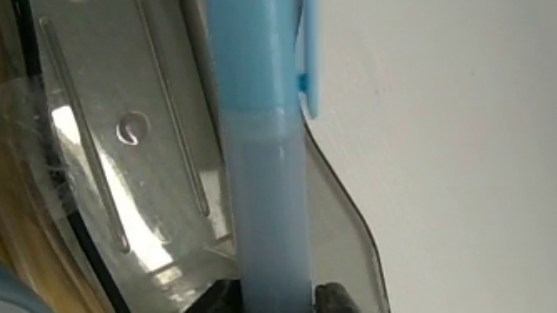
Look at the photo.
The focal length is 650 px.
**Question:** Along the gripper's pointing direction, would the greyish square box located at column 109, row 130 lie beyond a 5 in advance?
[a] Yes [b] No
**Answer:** [b]

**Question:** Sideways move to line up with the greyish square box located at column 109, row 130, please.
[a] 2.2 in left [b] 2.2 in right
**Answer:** [a]

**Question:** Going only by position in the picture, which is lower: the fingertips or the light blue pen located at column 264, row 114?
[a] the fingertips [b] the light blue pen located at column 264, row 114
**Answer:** [a]

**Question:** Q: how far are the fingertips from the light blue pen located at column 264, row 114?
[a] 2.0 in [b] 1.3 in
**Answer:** [a]

